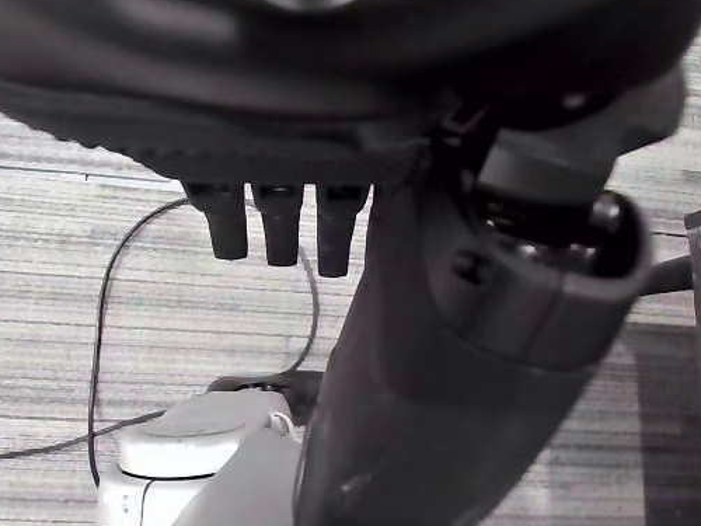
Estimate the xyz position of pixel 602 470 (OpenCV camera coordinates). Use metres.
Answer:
(0.381, 0.317, 0.658)

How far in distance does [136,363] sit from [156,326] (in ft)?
0.174

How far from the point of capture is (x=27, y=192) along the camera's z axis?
0.546 metres

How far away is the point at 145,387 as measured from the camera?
1.723 feet

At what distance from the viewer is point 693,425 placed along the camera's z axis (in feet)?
2.273

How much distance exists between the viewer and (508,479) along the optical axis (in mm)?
70

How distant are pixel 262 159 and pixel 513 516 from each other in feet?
2.393

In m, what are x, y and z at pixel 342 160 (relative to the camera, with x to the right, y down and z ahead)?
(-0.001, -0.014, 0.061)

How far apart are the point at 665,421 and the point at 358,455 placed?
813 mm

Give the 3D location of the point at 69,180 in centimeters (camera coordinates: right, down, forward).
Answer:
(-37.8, -11.1, 56.1)

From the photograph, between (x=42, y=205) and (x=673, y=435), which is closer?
(x=42, y=205)

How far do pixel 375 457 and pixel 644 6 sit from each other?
0.228ft

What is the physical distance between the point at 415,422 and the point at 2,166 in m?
0.690

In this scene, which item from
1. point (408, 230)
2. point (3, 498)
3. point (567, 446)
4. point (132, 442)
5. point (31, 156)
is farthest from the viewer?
point (567, 446)

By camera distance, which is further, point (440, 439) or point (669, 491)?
point (669, 491)

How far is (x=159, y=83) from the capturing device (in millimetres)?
47

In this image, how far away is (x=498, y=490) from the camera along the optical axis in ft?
0.233

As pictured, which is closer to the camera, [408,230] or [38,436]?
[408,230]

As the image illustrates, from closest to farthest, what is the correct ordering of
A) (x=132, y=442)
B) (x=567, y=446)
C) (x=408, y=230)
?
(x=408, y=230) → (x=132, y=442) → (x=567, y=446)

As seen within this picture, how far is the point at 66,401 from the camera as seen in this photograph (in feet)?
1.657

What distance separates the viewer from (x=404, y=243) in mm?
63

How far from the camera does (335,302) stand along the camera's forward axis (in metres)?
0.610

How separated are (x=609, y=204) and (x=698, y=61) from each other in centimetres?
109.2
